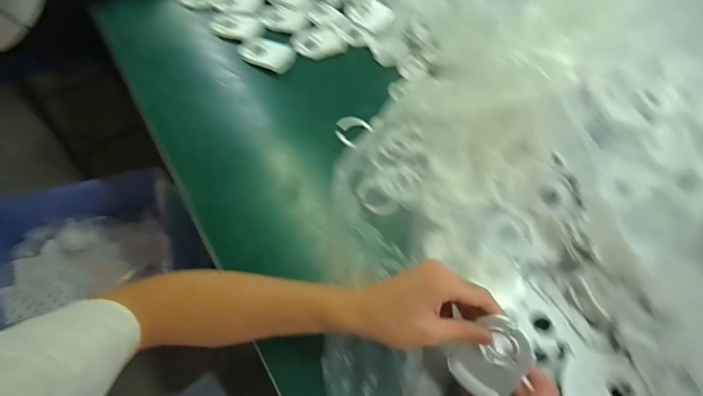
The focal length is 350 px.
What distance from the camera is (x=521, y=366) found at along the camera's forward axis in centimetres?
29.3

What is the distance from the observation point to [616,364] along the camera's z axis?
37.8 cm

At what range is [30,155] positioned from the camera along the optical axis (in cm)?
141.9

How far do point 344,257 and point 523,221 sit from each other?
0.724 feet

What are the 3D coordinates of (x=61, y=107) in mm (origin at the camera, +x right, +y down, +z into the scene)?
(-1114, -348, 1357)

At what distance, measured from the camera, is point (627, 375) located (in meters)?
0.370

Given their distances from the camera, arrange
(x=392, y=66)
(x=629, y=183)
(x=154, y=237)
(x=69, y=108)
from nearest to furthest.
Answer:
1. (x=629, y=183)
2. (x=392, y=66)
3. (x=154, y=237)
4. (x=69, y=108)

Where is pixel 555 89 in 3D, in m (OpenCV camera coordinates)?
(0.220, -0.118, 0.381)

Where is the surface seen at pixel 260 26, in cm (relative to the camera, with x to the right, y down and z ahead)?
(-16.3, -30.8, 63.4)

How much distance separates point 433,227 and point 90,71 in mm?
1522

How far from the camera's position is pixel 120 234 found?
1.125 m

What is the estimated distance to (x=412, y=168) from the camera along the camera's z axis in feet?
1.602

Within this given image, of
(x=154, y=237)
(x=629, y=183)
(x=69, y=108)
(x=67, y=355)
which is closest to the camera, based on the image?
(x=67, y=355)

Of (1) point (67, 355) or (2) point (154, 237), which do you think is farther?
(2) point (154, 237)

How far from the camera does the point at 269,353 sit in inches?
14.28

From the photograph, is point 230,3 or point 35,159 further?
point 35,159

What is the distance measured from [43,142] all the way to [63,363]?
158.8 cm

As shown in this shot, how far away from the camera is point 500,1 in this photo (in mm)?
550

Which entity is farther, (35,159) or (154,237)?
(35,159)

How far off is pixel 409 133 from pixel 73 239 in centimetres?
114.0

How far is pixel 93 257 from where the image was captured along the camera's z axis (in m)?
1.115

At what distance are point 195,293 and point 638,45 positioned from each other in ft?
2.053

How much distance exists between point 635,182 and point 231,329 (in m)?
0.484
